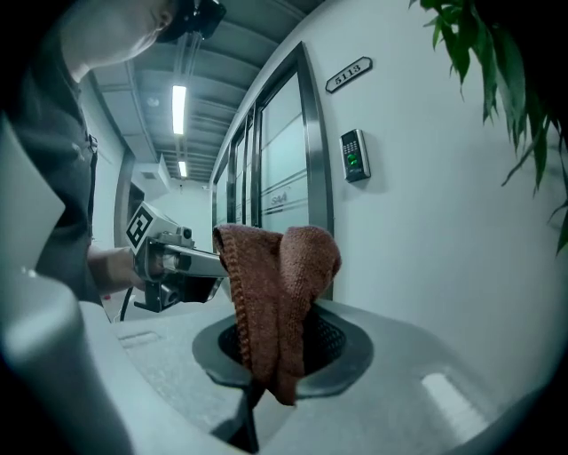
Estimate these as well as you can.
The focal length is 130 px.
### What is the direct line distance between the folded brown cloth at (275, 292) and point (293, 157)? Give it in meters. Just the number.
0.893

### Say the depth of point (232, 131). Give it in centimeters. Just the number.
209.6

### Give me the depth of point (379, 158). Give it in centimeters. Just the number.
35.7

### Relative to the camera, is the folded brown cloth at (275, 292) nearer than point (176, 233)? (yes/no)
yes

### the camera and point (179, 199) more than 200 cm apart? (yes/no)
yes

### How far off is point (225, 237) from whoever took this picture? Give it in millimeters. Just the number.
72

